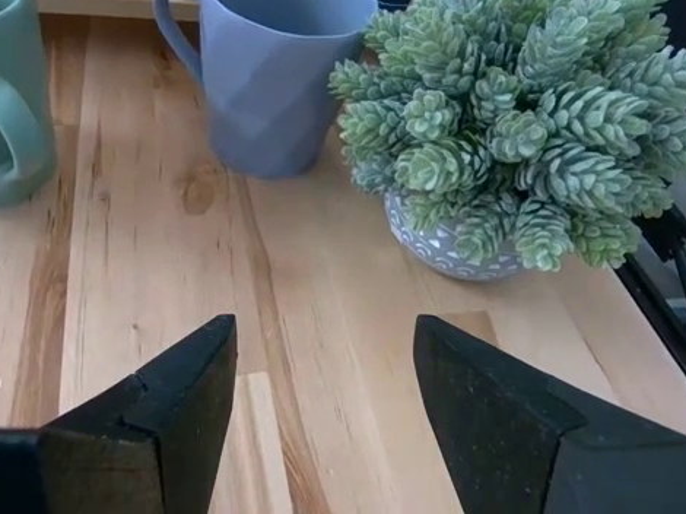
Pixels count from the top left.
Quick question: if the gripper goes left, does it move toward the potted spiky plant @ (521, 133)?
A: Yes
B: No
B
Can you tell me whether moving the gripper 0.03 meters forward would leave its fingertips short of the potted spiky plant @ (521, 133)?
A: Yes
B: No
A
